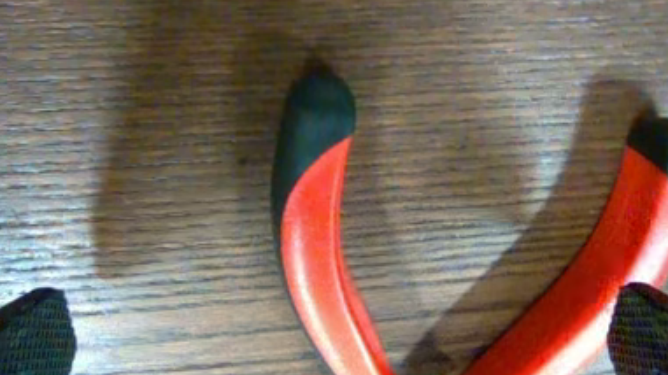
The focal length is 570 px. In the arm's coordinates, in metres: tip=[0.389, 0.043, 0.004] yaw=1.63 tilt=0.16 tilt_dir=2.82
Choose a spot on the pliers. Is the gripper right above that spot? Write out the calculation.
Pliers: at (328, 235)
Spot straight below the gripper: (339, 308)
Error right in the image: about -0.002 m
Error up in the image: about 0.014 m
Image right, in the arm's axes = (cos(yaw), sin(yaw)) = (cos(1.63), sin(1.63)) = (-0.059, 0.998)
Image up, in the arm's axes = (-sin(yaw), cos(yaw)) = (-0.998, -0.059)
Move = error right * image right + error up * image up = -0.002 * (-0.059, 0.998) + 0.014 * (-0.998, -0.059) = (-0.014, -0.003) m
Goal = tip + move = (0.389, 0.043) + (-0.014, -0.003) = (0.375, 0.040) m
Length of the move = sqrt((-0.014)^2 + (-0.003)^2) = 0.014 m
Lined up (within 0.02 m)? 0.014 < 0.02, so yes
